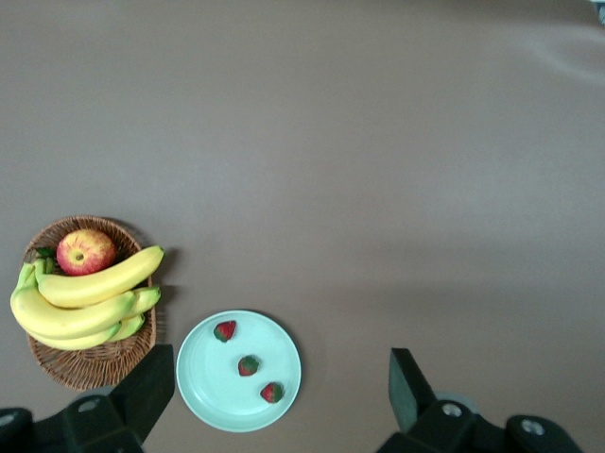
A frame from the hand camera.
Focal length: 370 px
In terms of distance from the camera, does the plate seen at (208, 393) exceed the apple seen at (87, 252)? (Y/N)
Y
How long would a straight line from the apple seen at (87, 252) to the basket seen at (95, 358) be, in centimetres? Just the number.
19.4
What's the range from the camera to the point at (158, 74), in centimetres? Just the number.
57.9
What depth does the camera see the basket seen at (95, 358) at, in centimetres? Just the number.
59.5
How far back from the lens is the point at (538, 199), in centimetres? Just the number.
59.1
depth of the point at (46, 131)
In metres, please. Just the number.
0.583
